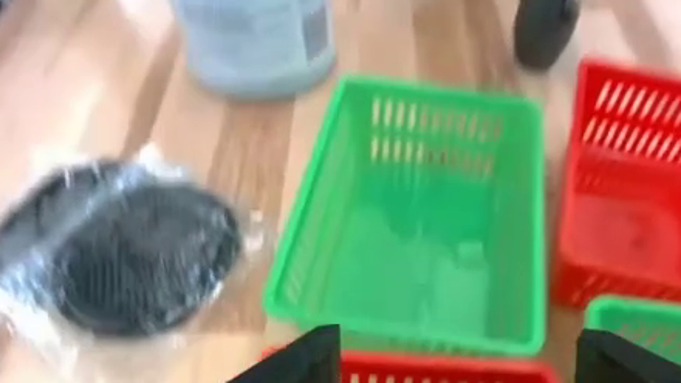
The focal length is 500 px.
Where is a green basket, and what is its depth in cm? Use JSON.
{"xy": [407, 264], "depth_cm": 28.2}
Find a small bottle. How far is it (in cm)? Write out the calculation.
Position in the image: (253, 20)
Endpoints: (184, 37), (331, 37)
Size in pixels = 331 - 184 = 147 px
True size ≈ 9.5 cm
Depth = focal length × true size / size in pixels = 500 × 9.5 / 147 = 32.3 cm
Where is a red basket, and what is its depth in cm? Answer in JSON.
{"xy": [680, 230], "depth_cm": 30.6}
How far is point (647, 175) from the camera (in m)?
0.328
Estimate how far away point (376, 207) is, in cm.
30.3
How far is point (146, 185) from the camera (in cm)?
28.4
